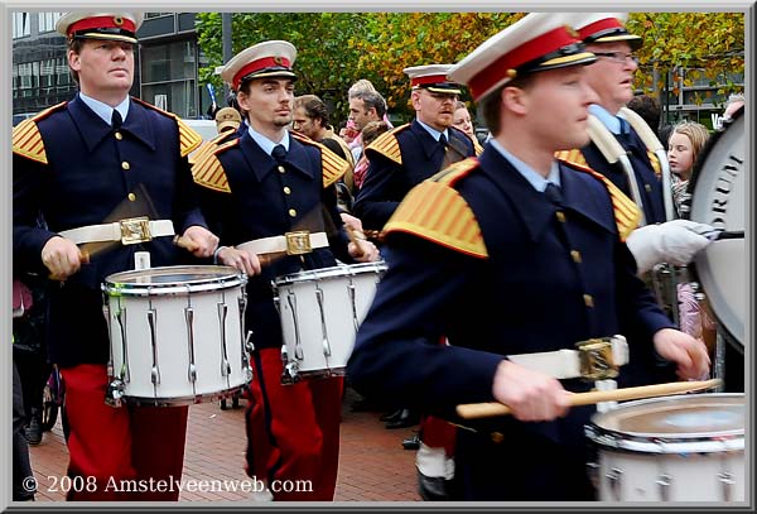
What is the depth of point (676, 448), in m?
2.60
